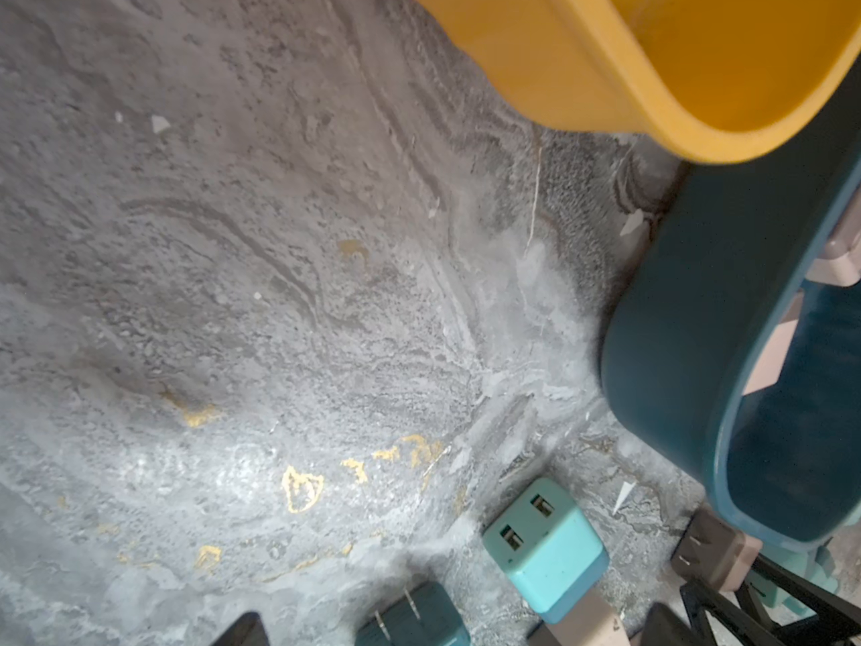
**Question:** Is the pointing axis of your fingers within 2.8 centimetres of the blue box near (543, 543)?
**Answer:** No.

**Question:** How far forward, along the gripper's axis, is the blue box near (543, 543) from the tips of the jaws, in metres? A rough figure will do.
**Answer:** About 0.07 metres along the axis.

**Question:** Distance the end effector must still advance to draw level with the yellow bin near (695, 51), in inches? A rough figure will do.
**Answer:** 4 inches along the approach axis.

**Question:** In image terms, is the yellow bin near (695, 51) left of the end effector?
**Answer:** No.

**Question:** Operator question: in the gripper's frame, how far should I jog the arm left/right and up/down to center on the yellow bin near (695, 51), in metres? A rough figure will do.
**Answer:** It's 0.07 metres to the right and 0.11 metres up.

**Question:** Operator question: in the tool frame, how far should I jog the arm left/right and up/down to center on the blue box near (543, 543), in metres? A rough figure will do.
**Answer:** The sideways and vertical offset from the gripper's axis to the blue box near (543, 543) is 0.04 metres to the right and 0.05 metres down.

